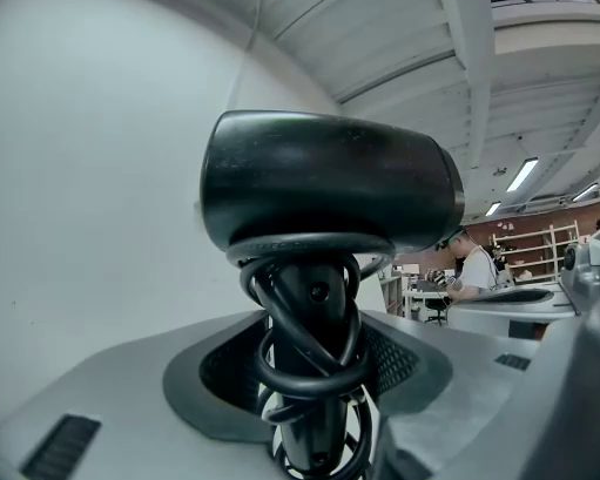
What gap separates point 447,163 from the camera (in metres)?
0.08

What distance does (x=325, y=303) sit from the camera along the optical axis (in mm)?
91

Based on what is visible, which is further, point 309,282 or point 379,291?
point 379,291

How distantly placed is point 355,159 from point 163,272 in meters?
0.54

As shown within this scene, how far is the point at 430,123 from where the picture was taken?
4.895ft

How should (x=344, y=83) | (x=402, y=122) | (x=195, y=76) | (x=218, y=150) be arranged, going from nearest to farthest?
1. (x=218, y=150)
2. (x=195, y=76)
3. (x=344, y=83)
4. (x=402, y=122)

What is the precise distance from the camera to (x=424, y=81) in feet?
3.06

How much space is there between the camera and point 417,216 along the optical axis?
84 millimetres

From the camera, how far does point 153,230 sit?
1.336ft

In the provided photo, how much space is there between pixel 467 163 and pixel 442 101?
1589 millimetres

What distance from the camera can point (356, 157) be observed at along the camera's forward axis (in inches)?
2.95

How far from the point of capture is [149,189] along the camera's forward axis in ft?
1.31

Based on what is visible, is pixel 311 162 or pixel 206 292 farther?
pixel 206 292

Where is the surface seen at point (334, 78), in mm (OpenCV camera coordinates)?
(272, -1358, 1129)

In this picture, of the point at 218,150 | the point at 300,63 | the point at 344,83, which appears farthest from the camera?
the point at 344,83

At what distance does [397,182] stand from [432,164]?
0.103 feet

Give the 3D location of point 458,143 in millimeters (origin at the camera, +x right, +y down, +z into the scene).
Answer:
(2156, -1282, 1688)

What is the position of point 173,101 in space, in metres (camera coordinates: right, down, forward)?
(-0.435, -0.453, 0.424)

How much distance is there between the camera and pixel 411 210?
0.269 ft

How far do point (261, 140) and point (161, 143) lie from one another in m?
0.58

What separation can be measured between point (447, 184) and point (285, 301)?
0.11m

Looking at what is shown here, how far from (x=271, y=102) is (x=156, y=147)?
62.0 centimetres

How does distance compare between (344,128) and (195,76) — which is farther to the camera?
(195,76)
